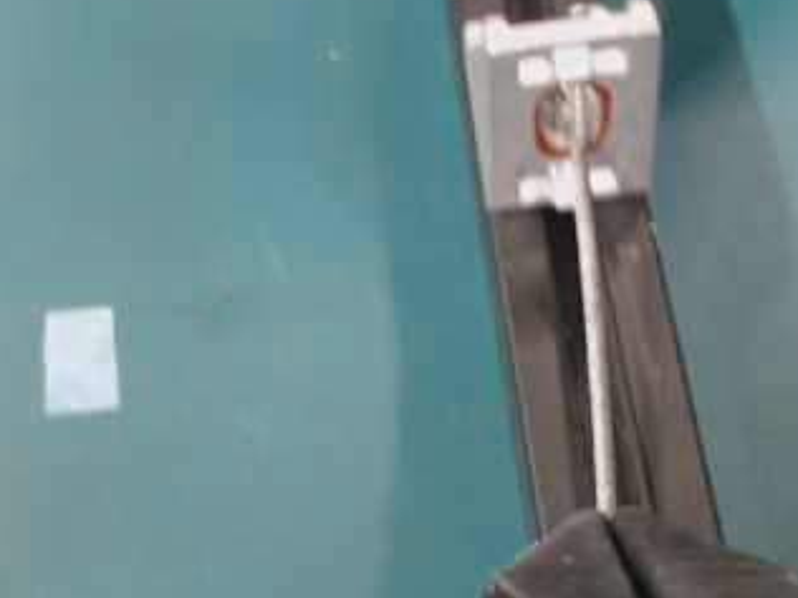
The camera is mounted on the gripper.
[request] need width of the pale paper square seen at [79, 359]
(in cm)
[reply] To fit around the pale paper square seen at [79, 359], the fingers should spread 1.1 centimeters.
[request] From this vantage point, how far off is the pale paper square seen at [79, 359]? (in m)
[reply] The pale paper square seen at [79, 359] has a depth from the camera of 0.239 meters.
